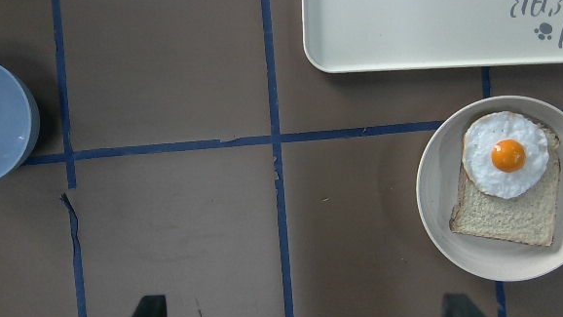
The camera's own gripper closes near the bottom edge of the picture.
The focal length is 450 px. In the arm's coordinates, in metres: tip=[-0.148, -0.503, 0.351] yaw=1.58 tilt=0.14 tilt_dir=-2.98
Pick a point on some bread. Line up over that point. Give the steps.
Bread: at (523, 219)
Where the gripper would land: (286, 202)
Error right in the image ≈ 0.256 m
Error up in the image ≈ -0.020 m
Image right, in the arm's axes = (cos(yaw), sin(yaw)) = (cos(1.58), sin(1.58)) = (-0.009, 1.000)
Image up, in the arm's axes = (-sin(yaw), cos(yaw)) = (-1.000, -0.009)
Move = error right × image right + error up × image up = 0.256 × (-0.009, 1.000) + (-0.020) × (-1.000, -0.009) = (0.018, 0.256) m
New position = tip + move = (-0.148, -0.503) + (0.018, 0.256) = (-0.130, -0.247) m
Length of the move = √(0.018² + 0.256²) = 0.257 m
Lined up to begin with (within 0.02 m)? 0.257 ≥ 0.02, so no
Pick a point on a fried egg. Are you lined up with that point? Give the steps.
Fried egg: at (506, 146)
Where the gripper would land: (286, 202)
Error right in the image ≈ 0.232 m
Error up in the image ≈ 0.059 m
Image right, in the arm's axes = (cos(yaw), sin(yaw)) = (cos(1.58), sin(1.58)) = (-0.009, 1.000)
Image up, in the arm's axes = (-sin(yaw), cos(yaw)) = (-1.000, -0.009)
Move = error right × image right + error up × image up = 0.232 × (-0.009, 1.000) + 0.059 × (-1.000, -0.009) = (-0.061, 0.231) m
New position = tip + move = (-0.148, -0.503) + (-0.061, 0.231) = (-0.209, -0.272) m
Length of the move = √((-0.061)² + 0.231²) = 0.239 m
Lined up (within 0.02 m)? 0.239 ≥ 0.02, so no
